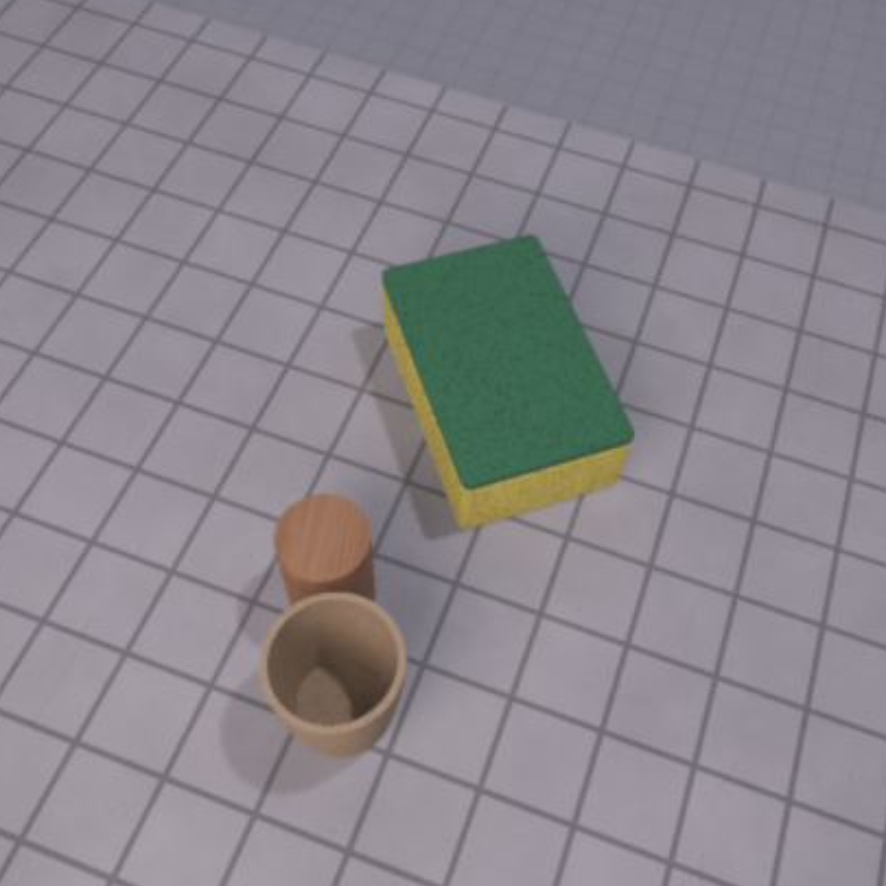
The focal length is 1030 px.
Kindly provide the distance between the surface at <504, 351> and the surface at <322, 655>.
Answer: 0.13 meters.
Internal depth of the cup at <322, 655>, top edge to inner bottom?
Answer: 0.05 meters.
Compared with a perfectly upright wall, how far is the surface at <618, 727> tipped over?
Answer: 90 degrees.
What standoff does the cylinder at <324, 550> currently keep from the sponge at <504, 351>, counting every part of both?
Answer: 0.04 meters.
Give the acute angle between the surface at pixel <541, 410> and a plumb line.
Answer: 90 degrees.
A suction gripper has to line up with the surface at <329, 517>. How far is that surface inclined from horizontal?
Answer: 0 degrees.
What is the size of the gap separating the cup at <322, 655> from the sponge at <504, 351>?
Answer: 0.06 meters.
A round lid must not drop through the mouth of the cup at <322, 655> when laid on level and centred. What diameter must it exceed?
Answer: 0.04 meters.
